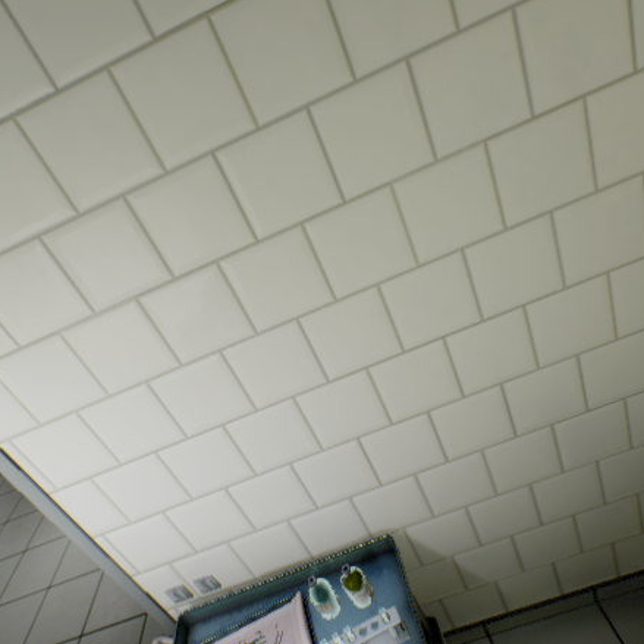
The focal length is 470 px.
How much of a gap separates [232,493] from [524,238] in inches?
49.7

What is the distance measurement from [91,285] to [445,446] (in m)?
1.24

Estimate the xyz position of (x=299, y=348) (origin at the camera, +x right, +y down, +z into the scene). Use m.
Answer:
(-0.07, 0.08, 1.41)

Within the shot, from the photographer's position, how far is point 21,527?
4367 millimetres

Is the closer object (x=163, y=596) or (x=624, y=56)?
(x=624, y=56)

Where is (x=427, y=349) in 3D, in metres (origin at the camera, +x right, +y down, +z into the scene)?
(0.32, 0.09, 1.45)

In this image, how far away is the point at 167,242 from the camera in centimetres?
123

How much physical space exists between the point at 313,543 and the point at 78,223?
1398 mm

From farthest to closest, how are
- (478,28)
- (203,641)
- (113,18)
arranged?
(203,641), (478,28), (113,18)

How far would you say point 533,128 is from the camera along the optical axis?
46.5 inches

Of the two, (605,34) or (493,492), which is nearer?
(605,34)

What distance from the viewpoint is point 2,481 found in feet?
17.3

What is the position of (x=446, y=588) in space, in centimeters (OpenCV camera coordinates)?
(53, 114, 201)

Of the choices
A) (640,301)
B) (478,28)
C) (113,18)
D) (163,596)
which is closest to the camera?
(113,18)

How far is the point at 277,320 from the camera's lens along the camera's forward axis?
1359 millimetres

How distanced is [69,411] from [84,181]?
0.72 meters

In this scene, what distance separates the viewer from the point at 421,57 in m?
1.09

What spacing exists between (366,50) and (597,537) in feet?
6.60

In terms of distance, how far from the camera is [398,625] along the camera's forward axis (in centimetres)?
155

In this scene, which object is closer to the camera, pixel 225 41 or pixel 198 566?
pixel 225 41

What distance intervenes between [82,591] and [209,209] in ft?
11.4

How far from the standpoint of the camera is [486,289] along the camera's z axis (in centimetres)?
137

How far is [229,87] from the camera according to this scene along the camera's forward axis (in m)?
1.08
